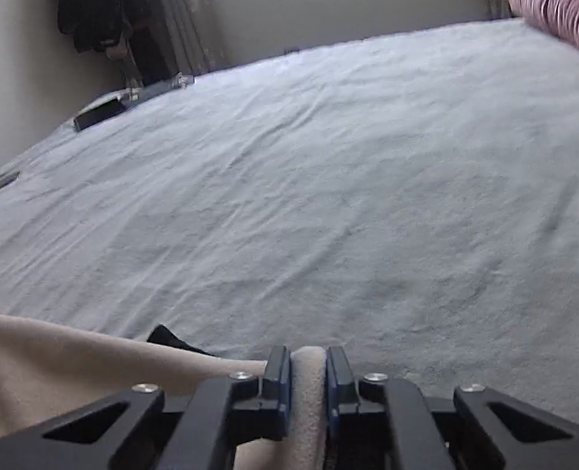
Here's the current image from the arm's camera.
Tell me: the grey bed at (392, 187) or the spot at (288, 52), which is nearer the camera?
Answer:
The grey bed at (392, 187) is in front.
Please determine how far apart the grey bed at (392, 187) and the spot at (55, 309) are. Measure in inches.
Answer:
~11.8 inches
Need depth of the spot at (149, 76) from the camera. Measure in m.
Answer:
That's 2.368 metres.
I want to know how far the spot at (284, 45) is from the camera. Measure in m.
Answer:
Its depth is about 2.244 metres.
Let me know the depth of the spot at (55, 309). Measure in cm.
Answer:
I'd estimate 33.5 centimetres.
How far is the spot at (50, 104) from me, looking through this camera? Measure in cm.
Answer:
About 199.1 centimetres from the camera.
